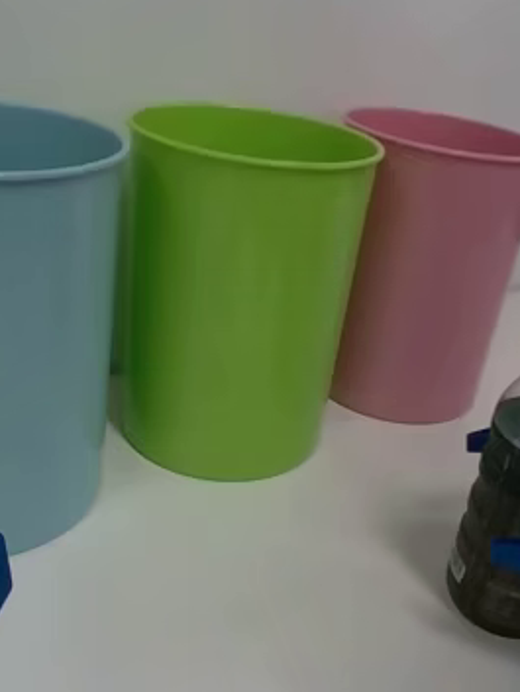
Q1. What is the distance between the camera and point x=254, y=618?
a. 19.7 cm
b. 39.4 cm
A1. b

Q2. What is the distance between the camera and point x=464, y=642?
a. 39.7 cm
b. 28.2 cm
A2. a

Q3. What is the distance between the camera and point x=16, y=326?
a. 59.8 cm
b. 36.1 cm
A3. b

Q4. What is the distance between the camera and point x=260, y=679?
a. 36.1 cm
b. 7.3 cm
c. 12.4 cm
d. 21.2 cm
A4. a

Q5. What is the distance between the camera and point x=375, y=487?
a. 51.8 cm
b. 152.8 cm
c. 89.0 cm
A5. a

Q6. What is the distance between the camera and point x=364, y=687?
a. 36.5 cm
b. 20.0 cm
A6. a

